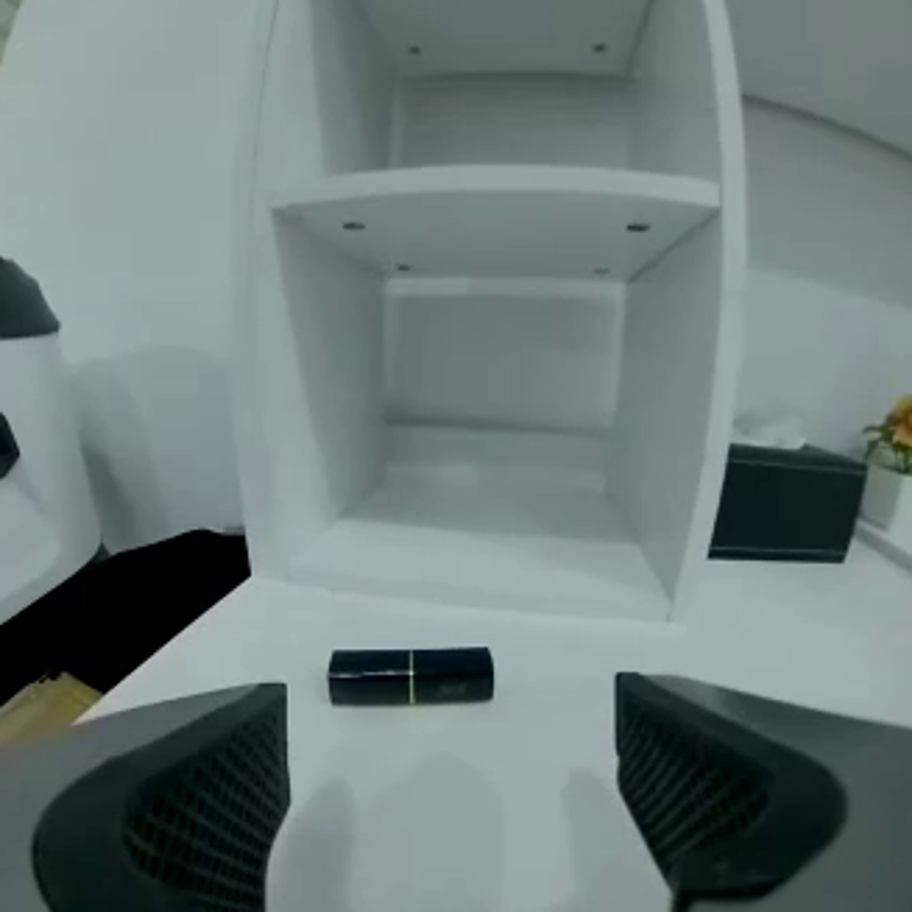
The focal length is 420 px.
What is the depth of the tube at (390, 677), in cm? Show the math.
Actual size ≈ 7.1 cm
Edges: (327, 679), (492, 675)
Apparent size = √((492 − 327)² + (679 − 675)²) = 165 px
Depth = focal length × actual size ÷ apparent size = 420 × 7.1 ÷ 165 = 18.1 cm
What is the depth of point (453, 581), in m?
0.268
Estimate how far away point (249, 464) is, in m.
0.254
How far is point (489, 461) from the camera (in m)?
0.464
